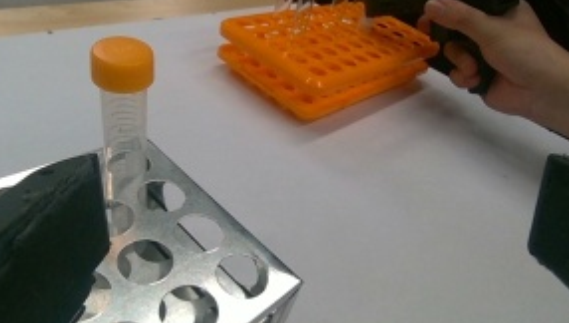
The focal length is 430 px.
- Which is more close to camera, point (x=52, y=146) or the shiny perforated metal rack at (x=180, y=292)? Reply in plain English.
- Measured from the camera, the closer of point (x=52, y=146) and the shiny perforated metal rack at (x=180, y=292) is the shiny perforated metal rack at (x=180, y=292).
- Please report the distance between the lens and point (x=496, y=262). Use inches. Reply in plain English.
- Along the camera's viewing axis, point (x=496, y=262) is 12.1 inches out.
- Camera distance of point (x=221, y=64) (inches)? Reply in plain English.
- Seen from the camera, point (x=221, y=64) lies at a depth of 16.9 inches.
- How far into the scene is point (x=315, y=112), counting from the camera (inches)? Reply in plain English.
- The camera sees point (x=315, y=112) at a depth of 14.6 inches.
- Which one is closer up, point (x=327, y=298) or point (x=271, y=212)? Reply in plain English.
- Looking at point (x=327, y=298) and point (x=271, y=212), what sits nearer the lens is point (x=327, y=298).
